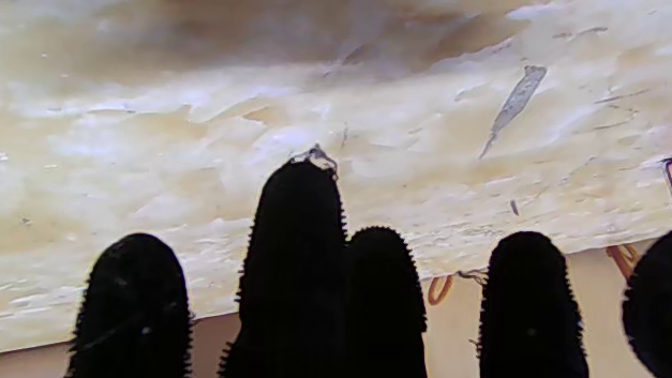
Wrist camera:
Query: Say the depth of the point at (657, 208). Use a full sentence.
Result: Along the camera's viewing axis, the point at (657, 208) is 385 millimeters out.
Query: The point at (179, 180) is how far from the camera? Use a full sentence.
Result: The point at (179, 180) is at a depth of 218 millimeters.
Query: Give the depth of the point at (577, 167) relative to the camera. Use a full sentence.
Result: In camera coordinates, the point at (577, 167) has a depth of 274 millimeters.
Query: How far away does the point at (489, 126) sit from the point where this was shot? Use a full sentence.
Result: The point at (489, 126) lies at roughly 216 millimeters from the camera.
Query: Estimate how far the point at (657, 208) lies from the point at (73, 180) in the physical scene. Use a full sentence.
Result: The straight-line distance between the point at (73, 180) and the point at (657, 208) is 358 millimeters.
